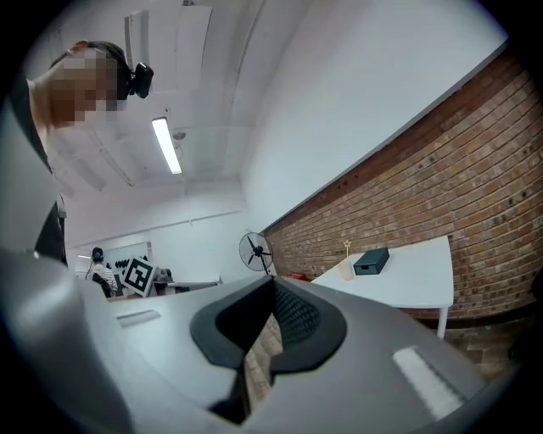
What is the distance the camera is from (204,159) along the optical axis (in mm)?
2431

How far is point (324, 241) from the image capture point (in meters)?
1.365

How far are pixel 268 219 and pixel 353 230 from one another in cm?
147.6

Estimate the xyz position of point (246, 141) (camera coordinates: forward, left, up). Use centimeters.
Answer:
(232.2, 52.7, 145.7)

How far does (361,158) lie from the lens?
718mm

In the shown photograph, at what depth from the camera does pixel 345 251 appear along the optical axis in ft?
3.696

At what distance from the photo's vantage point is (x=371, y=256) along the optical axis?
2.150 feet

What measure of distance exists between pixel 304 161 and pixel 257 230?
206.6 cm

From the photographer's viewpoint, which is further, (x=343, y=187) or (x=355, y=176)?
(x=343, y=187)

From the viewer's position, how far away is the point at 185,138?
177.0 cm

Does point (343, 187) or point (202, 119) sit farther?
point (202, 119)

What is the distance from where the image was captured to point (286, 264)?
7.699 feet

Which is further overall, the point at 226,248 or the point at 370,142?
the point at 226,248

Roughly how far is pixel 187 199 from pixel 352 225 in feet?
10.996

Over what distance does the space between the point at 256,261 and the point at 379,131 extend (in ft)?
8.510

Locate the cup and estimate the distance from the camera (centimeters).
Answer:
[346, 269], 65.0 centimeters

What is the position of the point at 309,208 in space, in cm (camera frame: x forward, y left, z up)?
(148.4, -43.0, 8.3)

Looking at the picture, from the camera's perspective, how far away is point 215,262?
104.30 inches
